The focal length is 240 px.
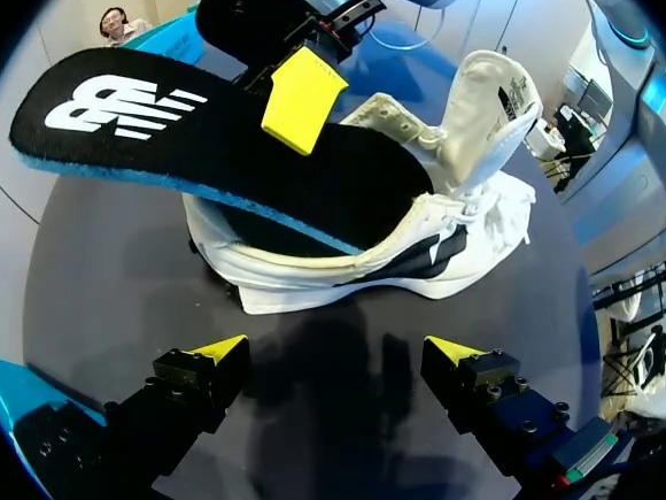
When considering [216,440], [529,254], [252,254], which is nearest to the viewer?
[252,254]

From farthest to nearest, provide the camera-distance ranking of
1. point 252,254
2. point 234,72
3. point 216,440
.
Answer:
1. point 234,72
2. point 216,440
3. point 252,254

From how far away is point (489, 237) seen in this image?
157 mm

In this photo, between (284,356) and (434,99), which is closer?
(284,356)

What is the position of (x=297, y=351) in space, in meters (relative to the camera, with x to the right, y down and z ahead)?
(-0.027, 0.078, 0.174)

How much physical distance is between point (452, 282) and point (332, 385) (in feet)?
0.407

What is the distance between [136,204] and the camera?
8.71 inches

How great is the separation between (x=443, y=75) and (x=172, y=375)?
0.593 metres

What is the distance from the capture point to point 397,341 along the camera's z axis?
18.0 centimetres

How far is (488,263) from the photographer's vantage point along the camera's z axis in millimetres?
167

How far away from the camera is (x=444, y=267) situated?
0.160 metres

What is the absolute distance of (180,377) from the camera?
0.205 feet

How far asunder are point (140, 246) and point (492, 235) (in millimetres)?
330

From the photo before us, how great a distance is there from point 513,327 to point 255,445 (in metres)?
0.258

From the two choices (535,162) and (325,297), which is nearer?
(325,297)

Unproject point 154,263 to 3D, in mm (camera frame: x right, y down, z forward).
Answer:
(-178, 14, 194)

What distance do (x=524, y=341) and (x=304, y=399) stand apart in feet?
0.713

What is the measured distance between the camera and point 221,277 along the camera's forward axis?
194 millimetres

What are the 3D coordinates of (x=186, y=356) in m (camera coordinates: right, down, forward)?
(-0.056, 0.040, 0.073)

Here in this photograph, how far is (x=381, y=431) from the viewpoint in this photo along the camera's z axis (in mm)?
149

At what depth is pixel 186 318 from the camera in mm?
177

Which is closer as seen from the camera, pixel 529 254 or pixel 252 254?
pixel 252 254

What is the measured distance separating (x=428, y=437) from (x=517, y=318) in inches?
5.66
